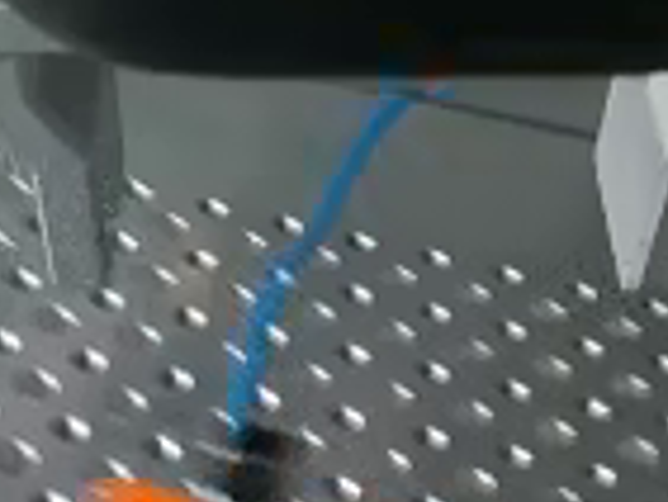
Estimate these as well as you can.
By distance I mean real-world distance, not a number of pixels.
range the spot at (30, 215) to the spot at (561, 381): 13.5 cm
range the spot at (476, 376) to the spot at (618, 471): 3.9 cm
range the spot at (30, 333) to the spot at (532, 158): 16.2 cm
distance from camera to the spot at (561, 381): 35.4 cm
